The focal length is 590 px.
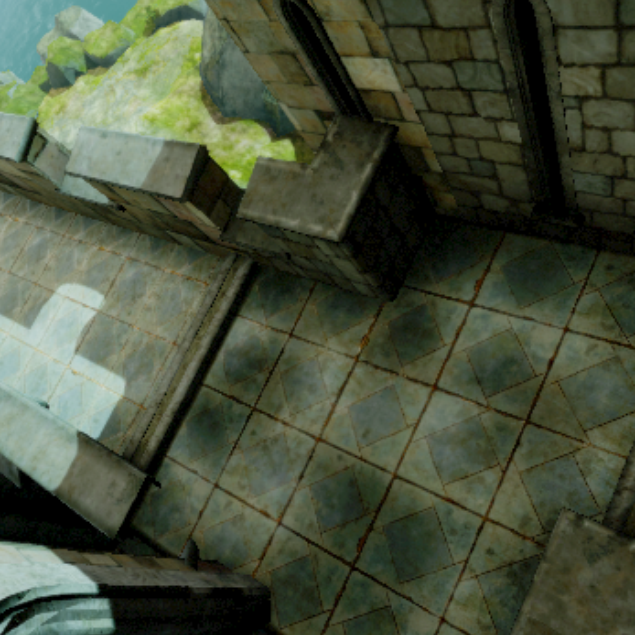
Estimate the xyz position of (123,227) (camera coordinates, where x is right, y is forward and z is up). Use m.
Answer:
(-3.20, 9.98, 1.44)

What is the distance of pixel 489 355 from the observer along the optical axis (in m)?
5.94

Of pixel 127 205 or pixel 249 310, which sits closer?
pixel 249 310

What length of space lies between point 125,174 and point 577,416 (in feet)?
18.9

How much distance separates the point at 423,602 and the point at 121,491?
3.81 metres

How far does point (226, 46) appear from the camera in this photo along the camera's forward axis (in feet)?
79.5

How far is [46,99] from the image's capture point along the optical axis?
32542 mm

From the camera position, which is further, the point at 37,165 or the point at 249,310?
the point at 37,165

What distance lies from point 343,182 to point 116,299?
16.7 feet

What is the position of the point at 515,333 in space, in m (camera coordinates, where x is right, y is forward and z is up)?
(2.02, 5.91, -0.19)

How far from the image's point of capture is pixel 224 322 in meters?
7.69

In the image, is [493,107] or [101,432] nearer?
[493,107]

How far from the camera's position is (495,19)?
4.00 m

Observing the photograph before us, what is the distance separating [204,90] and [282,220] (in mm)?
22500

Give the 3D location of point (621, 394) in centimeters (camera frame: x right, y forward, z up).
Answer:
(278, 522, -71)

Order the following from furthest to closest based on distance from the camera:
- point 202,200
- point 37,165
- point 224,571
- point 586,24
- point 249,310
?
point 37,165 → point 249,310 → point 202,200 → point 224,571 → point 586,24

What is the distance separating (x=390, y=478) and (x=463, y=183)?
310 cm

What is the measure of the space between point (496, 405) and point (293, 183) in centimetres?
297

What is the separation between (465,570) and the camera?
519cm

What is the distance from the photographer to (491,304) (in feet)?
20.2

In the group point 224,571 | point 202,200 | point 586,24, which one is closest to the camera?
point 586,24

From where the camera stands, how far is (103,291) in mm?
9537

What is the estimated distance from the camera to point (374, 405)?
6.30 meters
